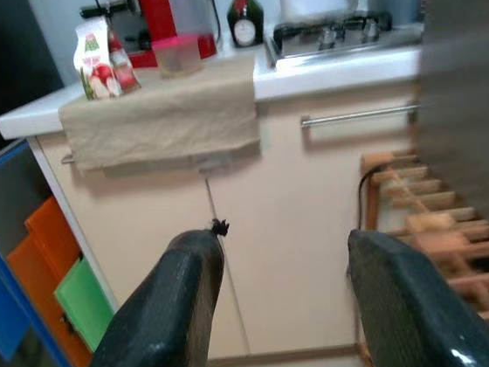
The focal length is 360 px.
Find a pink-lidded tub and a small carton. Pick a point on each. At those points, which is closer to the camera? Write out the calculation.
Pink-lidded tub: pixel (176, 55), depth ≈ 67.6 cm
Small carton: pixel (97, 61), depth ≈ 58.8 cm
Compare the depths: 58.8 < 67.6
Answer: small carton
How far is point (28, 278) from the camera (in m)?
0.709
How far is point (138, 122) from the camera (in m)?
0.603
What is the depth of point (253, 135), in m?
0.627
